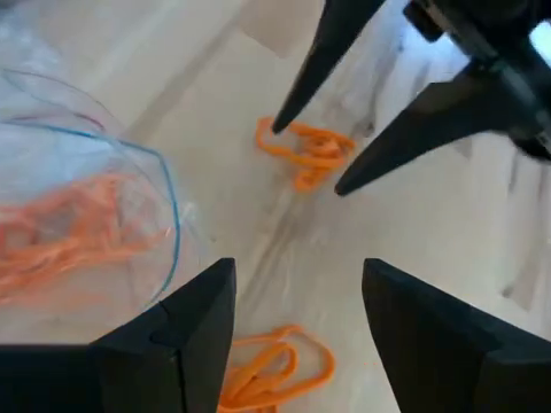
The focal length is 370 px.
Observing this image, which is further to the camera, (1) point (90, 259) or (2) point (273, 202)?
(2) point (273, 202)

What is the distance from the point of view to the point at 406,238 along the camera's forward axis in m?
0.267

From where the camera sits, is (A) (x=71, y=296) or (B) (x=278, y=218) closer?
(A) (x=71, y=296)

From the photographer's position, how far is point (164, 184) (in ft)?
0.695

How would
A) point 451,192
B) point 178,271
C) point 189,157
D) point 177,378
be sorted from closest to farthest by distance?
point 177,378 < point 178,271 < point 189,157 < point 451,192

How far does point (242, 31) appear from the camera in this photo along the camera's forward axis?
277 millimetres

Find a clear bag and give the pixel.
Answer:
(45,230)

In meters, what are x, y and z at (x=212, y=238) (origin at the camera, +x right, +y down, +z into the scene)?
(-0.036, 0.018, 0.212)

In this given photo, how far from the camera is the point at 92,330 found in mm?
172

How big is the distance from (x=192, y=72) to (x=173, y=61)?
0.014 m

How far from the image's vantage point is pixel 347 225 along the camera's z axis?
251 millimetres

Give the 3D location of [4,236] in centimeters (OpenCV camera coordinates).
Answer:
(-13.1, 1.5, 17.1)

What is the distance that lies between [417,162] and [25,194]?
267mm

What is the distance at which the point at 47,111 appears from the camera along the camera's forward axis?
0.200 metres

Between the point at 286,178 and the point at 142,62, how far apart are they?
0.119 meters

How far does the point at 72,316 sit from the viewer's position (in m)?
0.171

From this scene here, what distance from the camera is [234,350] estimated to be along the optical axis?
194 mm

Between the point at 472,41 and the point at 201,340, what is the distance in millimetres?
153
